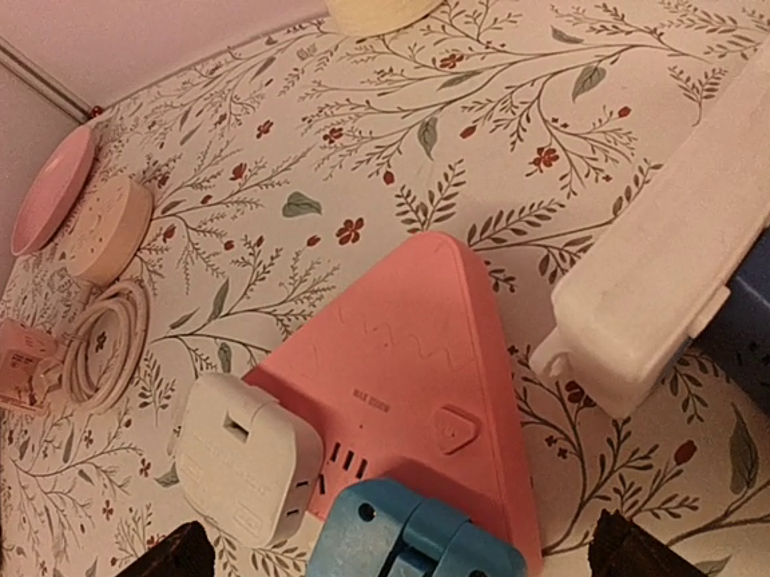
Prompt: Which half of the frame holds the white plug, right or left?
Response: left

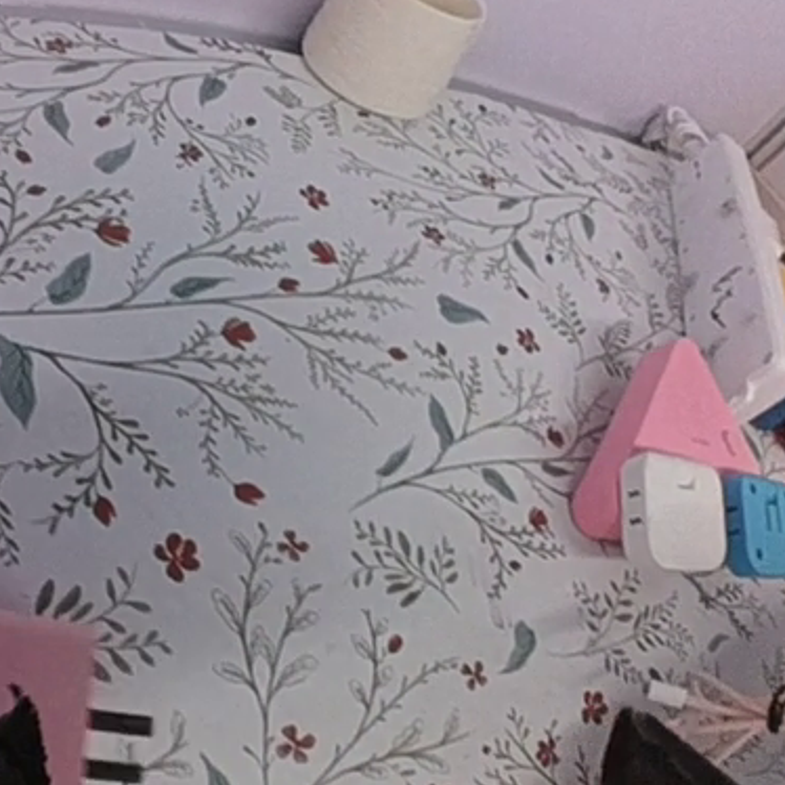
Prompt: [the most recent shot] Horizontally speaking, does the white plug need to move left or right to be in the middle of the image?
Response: left

